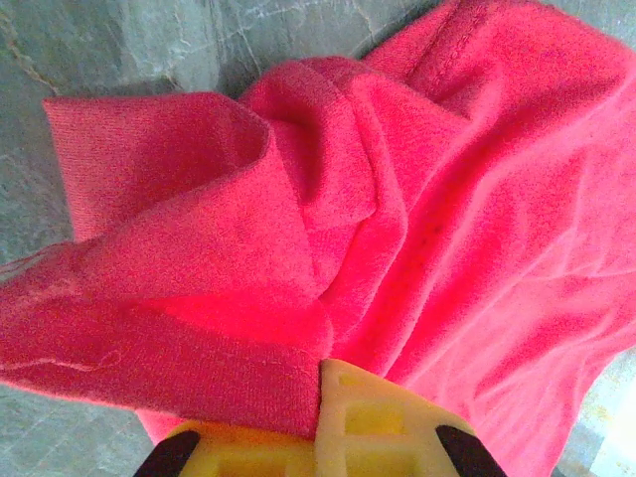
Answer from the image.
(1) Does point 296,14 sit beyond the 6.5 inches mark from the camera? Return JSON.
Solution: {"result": false}
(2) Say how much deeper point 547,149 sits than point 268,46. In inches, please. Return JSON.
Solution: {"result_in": 1.8}
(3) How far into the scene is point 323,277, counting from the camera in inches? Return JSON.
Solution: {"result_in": 5.0}
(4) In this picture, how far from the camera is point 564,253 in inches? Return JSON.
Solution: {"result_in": 7.2}
